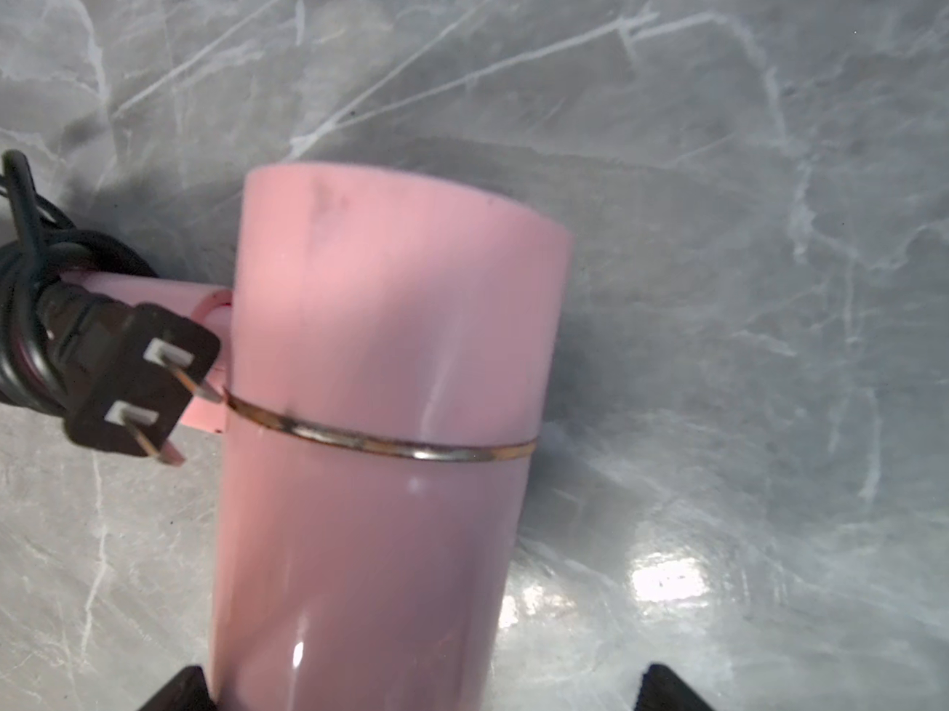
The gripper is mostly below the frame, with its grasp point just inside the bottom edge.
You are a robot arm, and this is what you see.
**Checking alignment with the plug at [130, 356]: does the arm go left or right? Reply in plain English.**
It's left for the plug at [130, 356].

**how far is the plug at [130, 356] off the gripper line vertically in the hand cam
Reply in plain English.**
0.06 m up in the tool frame.

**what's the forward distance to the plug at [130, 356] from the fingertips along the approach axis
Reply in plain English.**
Roughly 0.02 m.

